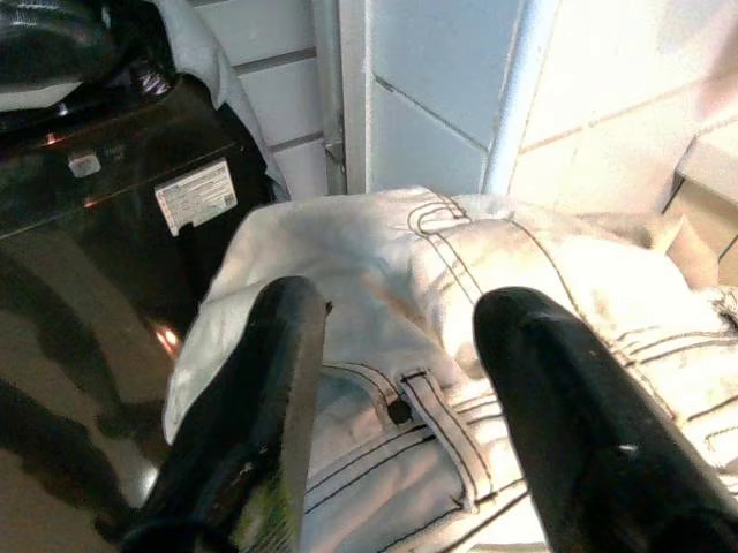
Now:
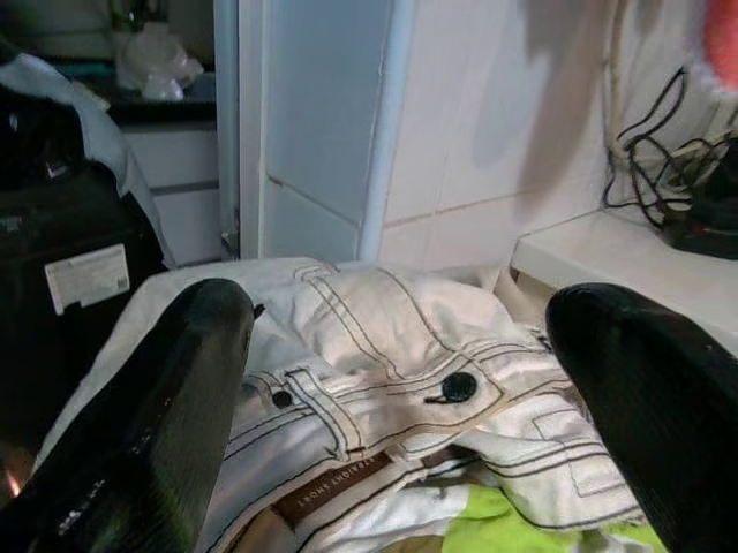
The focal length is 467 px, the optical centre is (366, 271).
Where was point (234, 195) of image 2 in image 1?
[337, 99]
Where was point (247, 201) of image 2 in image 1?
[352, 107]
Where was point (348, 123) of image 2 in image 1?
[481, 14]
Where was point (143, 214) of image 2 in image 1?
[242, 125]
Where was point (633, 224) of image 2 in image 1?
out of view
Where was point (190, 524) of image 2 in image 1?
on the gripper
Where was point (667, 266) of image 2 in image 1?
out of view
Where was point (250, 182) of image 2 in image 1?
[355, 85]
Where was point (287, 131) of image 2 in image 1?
[398, 21]
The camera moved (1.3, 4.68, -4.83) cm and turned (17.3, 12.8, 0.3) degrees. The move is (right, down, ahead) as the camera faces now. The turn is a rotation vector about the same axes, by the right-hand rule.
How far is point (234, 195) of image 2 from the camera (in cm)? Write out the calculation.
In image 1: (337, 99)
Lens distortion: small
Corrected for the turn = (337, 99) rotated by (-17.3, -12.8, -0.3) degrees = (233, 245)
Shift in y = 245 - 195 = 50 px
Pixels from centre = 245 - 271 = -26 px
Depth = (focal length · move down - pixels from centre · move ahead) / shift = (467 · 4.68 - (-26) · (-4.83)) / 50 = (2185.56 - 125.58) / 50 = 2059.98 / 50 = 41.2 cm
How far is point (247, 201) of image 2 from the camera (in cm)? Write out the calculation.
In image 1: (352, 107)
Lens distortion: small
Corrected for the turn = (352, 107) rotated by (-17.3, -12.8, -0.3) degrees = (248, 252)
Shift in y = 252 - 201 = 51 px
Pixels from centre = 252 - 271 = -19 px
Depth = (focal length · move down - pixels from centre · move ahead) / shift = (467 · 4.68 - (-19) · (-4.83)) / 51 = (2185.56 - 91.77) / 51 = 2093.79 / 51 = 41.1 cm
